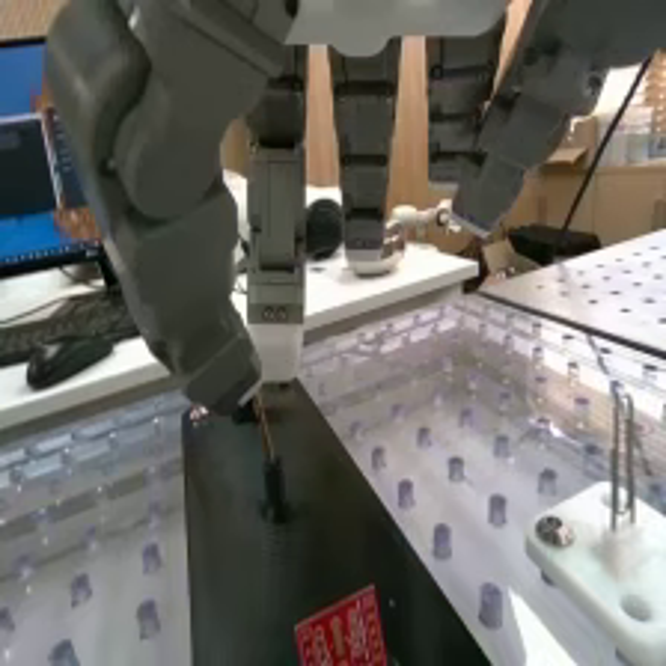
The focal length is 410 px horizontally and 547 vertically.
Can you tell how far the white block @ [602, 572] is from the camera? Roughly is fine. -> 11 cm.
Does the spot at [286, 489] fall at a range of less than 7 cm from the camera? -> No.
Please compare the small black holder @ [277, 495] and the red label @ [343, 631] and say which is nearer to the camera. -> The red label.
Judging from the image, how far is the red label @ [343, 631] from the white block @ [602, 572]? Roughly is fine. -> 7 cm.
